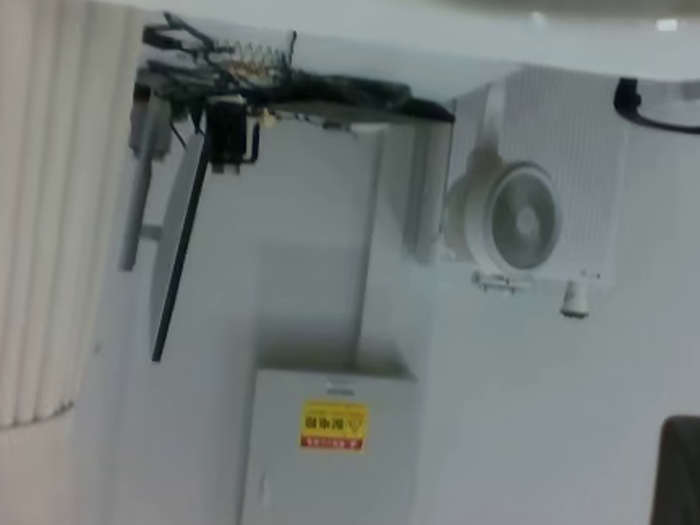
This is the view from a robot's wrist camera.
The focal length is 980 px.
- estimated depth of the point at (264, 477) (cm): 303.6
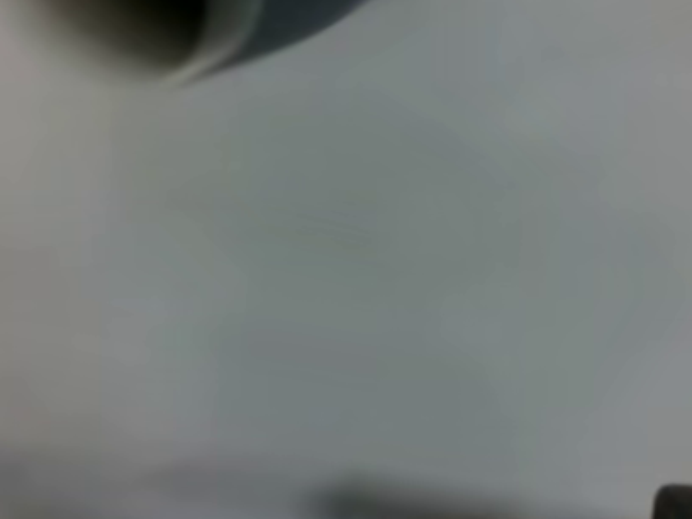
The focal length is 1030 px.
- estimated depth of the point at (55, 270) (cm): 50.1
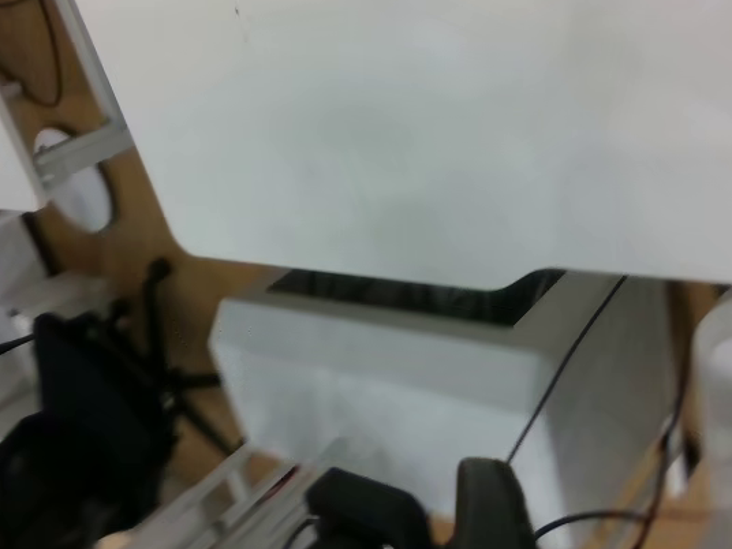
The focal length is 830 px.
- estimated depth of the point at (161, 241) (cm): 227.4
